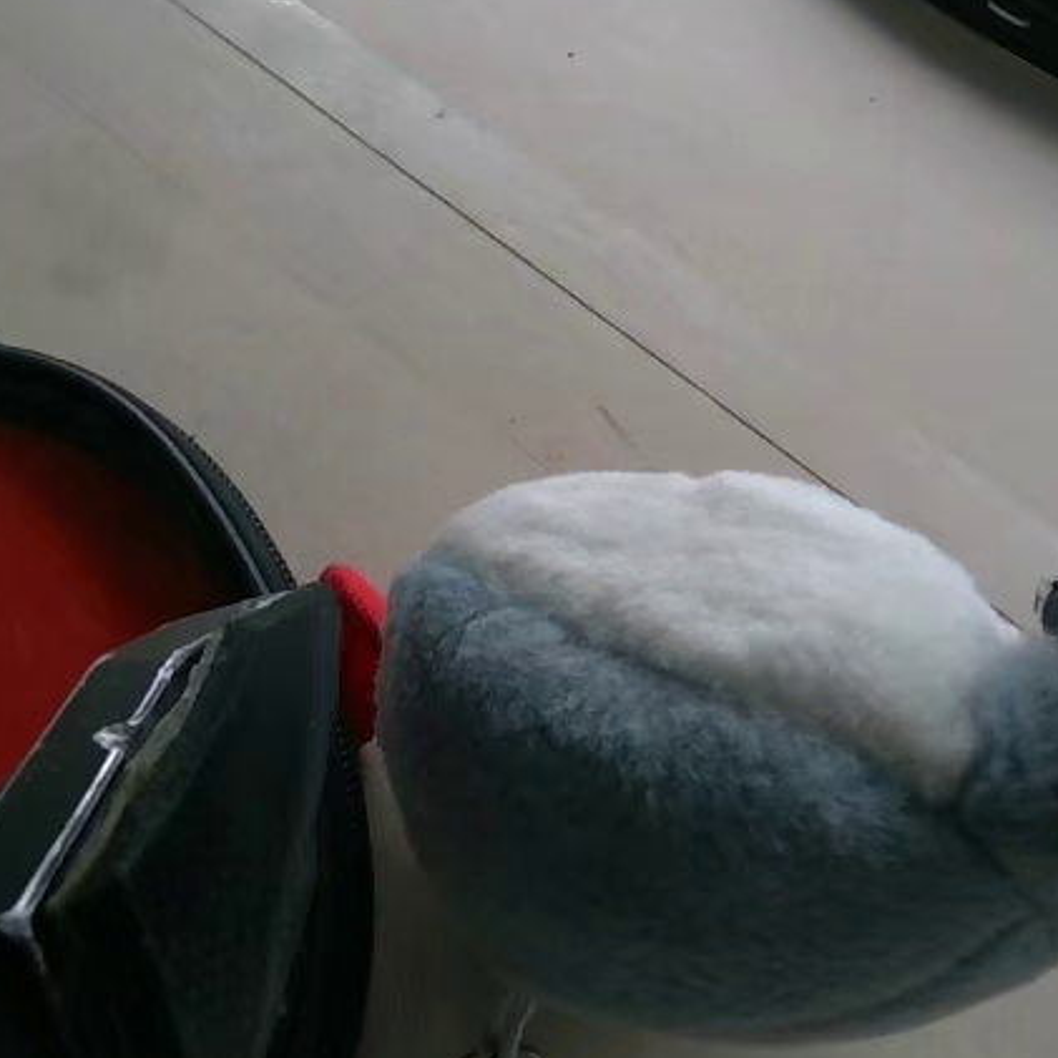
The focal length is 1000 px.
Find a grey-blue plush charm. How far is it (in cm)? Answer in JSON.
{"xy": [735, 772], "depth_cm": 7.7}
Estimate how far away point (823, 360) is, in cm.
18.5
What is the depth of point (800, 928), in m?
0.077
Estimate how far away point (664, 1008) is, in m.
0.083
